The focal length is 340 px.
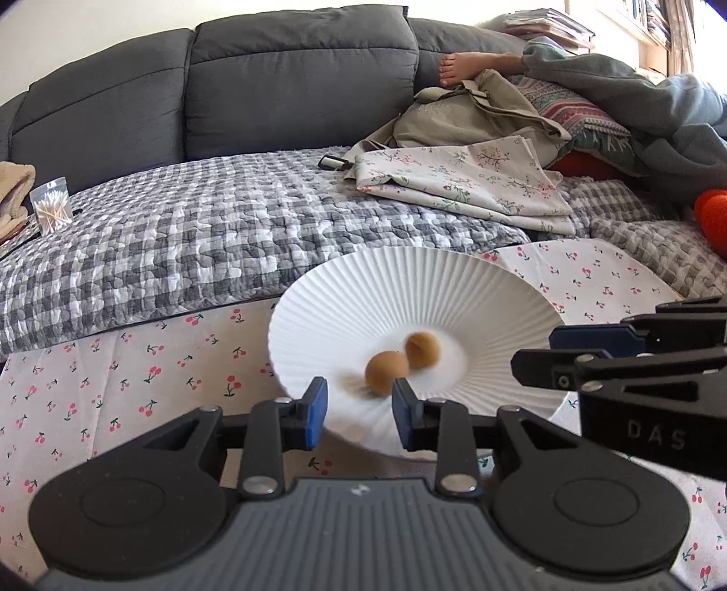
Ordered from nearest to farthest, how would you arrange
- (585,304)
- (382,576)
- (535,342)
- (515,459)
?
(382,576) → (515,459) → (535,342) → (585,304)

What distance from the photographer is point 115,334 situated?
0.884 feet

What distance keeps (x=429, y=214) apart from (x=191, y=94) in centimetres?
68.7

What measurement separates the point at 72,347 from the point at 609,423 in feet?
1.34

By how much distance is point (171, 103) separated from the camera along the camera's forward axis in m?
0.62

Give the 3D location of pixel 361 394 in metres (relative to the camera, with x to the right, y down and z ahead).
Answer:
(0.002, 0.055, 0.204)

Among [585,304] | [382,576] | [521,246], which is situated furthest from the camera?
[521,246]

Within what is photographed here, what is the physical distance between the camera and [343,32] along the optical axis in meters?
0.64

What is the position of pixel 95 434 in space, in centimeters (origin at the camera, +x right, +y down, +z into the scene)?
(-19.8, 9.8, 18.3)

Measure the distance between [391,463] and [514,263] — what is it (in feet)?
0.84

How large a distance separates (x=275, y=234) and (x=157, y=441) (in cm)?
28.2

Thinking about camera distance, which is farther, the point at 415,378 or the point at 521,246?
the point at 521,246

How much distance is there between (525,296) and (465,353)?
0.07 metres

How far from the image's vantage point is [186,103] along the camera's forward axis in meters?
0.65

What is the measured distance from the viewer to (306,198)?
383 mm

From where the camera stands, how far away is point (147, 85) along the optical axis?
57.7 centimetres

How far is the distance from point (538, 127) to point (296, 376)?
0.59 metres

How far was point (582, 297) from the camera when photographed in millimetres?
308

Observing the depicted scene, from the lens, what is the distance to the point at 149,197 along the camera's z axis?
0.42 metres

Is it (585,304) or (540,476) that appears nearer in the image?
(540,476)

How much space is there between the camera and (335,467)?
181mm

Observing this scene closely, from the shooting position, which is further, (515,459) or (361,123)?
(361,123)

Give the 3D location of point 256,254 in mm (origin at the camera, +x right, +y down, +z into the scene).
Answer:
(-98, -49, 316)
